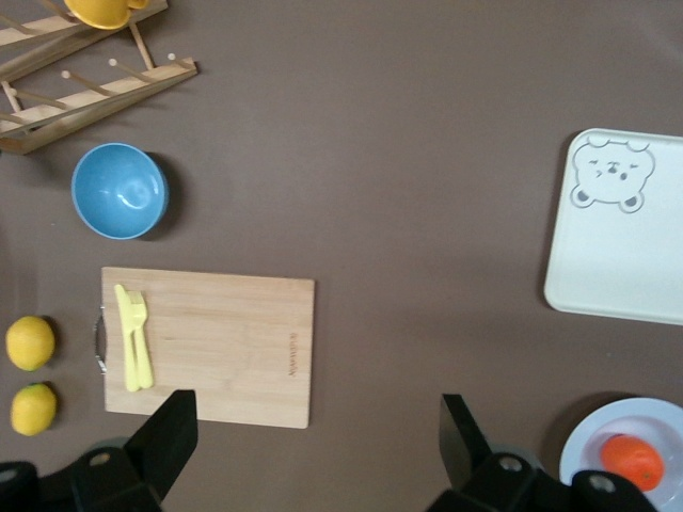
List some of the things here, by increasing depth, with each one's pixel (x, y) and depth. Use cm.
- wooden mug rack: [36, 121], 56.7 cm
- orange fruit: [634, 459], 59.5 cm
- white tray: [617, 248], 60.7 cm
- blue bowl: [118, 191], 61.4 cm
- yellow lemon: [30, 341], 62.5 cm
- white plate: [658, 422], 62.6 cm
- yellow knife: [123, 300], 63.5 cm
- yellow fork: [139, 309], 63.6 cm
- wooden cutting board: [242, 344], 64.2 cm
- yellow lemon: [33, 410], 64.2 cm

